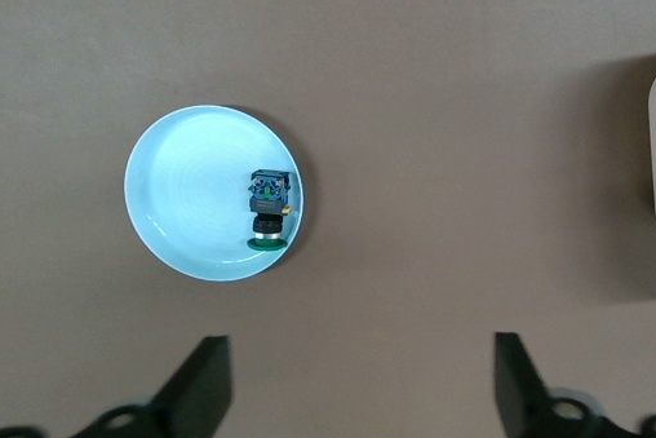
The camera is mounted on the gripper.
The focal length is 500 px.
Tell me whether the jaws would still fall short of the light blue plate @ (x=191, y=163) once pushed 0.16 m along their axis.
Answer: yes
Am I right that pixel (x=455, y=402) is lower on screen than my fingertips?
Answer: yes
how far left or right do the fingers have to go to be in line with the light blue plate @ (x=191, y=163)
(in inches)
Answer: 8.0 in left
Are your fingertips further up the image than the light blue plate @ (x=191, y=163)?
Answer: no
